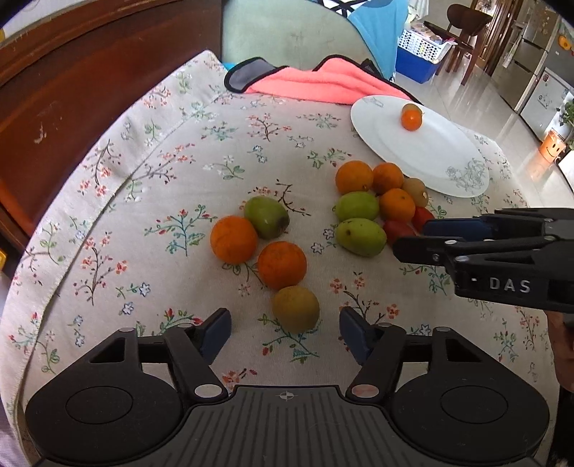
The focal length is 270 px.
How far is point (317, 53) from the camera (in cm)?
37.4
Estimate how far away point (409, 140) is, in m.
0.299
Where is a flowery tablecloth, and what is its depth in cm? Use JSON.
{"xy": [108, 201], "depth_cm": 20.3}
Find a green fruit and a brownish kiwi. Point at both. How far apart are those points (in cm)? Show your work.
Green fruit: pixel (266, 216), depth ≈ 18.5 cm
Brownish kiwi: pixel (295, 308), depth ≈ 15.2 cm
Gap in the image plane ≈ 6.0 cm
Depth gap = 18.5 - 15.2 = 3.3 cm
Total distance = sqrt(gap in the image plane^2 + depth gap^2) = sqrt(6.0^2 + 3.3^2) = 6.8 cm
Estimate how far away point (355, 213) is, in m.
0.200
